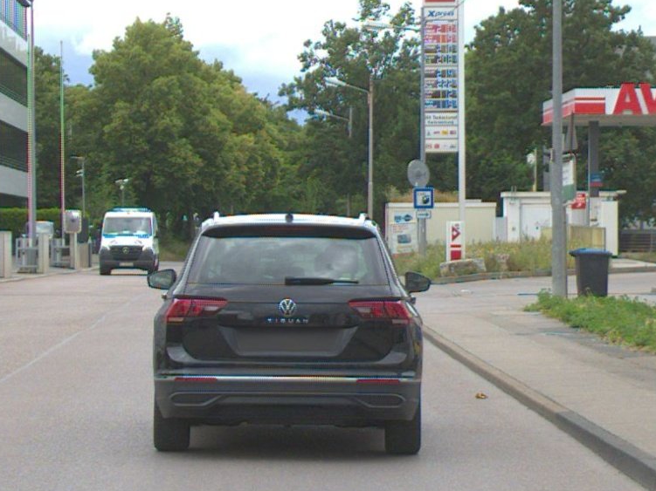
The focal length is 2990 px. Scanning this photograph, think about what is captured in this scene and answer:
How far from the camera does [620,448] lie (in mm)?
20708

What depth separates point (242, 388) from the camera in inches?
735

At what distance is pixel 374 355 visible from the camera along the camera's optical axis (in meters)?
19.0

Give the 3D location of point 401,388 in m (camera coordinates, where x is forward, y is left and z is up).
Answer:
(18.98, -0.47, -0.90)

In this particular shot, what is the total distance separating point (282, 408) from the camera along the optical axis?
1887 centimetres

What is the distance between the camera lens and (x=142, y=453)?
20.1 metres

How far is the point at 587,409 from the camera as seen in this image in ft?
77.7

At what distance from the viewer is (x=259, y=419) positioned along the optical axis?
19.0 m

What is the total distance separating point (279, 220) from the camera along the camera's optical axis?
64.1ft

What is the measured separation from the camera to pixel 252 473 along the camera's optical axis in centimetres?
1853
